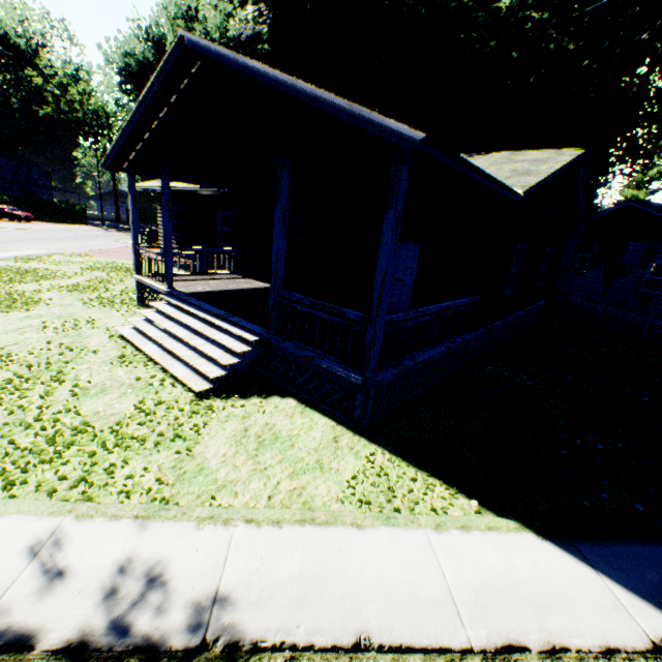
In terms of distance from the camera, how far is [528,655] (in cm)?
282

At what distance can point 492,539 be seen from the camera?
3904 mm

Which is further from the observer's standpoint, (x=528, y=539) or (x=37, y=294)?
(x=37, y=294)

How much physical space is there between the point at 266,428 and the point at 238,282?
826 cm

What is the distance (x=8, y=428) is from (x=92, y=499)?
2310 millimetres

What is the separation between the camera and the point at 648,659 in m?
2.89

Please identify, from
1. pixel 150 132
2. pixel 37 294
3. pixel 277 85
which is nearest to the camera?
pixel 277 85

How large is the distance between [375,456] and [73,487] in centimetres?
405

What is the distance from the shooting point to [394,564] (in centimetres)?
348

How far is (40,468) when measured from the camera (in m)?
4.31

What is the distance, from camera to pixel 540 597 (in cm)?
331

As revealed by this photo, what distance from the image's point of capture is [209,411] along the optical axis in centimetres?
597

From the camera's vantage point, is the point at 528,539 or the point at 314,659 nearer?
the point at 314,659

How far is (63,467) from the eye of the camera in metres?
4.36

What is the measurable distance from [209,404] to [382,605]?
13.8 ft

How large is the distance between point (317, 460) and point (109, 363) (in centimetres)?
537

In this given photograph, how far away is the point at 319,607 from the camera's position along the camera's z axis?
3.00 meters

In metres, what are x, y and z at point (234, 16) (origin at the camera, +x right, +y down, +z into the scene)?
(-4.83, -15.75, 16.55)

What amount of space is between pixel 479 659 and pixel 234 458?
11.5 feet

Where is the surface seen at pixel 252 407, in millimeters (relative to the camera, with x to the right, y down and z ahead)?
(-1478, 1439, 6266)

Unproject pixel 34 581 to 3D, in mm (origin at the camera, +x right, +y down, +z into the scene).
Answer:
(-2639, 2233, 2947)

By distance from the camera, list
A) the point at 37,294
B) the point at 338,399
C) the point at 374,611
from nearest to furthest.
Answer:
the point at 374,611, the point at 338,399, the point at 37,294

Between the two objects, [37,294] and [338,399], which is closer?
[338,399]
